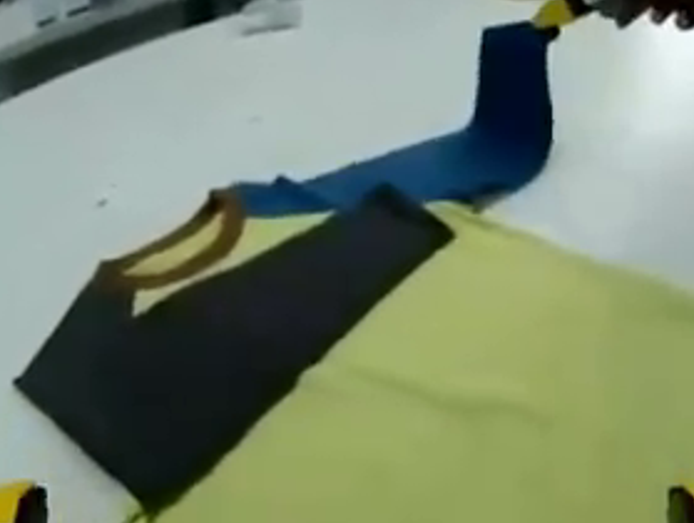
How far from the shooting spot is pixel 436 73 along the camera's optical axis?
0.73m

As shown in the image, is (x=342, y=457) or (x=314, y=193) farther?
(x=314, y=193)

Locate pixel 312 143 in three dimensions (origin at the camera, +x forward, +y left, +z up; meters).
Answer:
(0.556, 0.038, 0.126)

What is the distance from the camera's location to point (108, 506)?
0.784 ft

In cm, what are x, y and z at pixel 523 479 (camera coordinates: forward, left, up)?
(24.3, -8.9, -11.1)

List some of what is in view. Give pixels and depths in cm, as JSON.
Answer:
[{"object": "garment", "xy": [282, 315], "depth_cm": 34.4}, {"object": "yellow template", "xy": [506, 484], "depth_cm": 24.2}]

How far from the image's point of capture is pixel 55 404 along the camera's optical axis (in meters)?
0.28

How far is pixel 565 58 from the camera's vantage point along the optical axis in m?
0.81

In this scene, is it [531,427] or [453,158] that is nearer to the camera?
[531,427]

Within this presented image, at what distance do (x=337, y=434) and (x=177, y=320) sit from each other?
13.9 centimetres

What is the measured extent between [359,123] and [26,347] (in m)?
0.42

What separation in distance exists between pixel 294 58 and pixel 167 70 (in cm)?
22.4

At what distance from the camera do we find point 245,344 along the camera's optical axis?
323 millimetres

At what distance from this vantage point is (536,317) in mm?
334

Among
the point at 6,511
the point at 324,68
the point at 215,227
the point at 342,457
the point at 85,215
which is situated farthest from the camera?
the point at 324,68

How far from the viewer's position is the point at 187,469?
25.1 cm

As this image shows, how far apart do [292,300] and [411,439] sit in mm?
132

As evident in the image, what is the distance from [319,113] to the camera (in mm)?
622
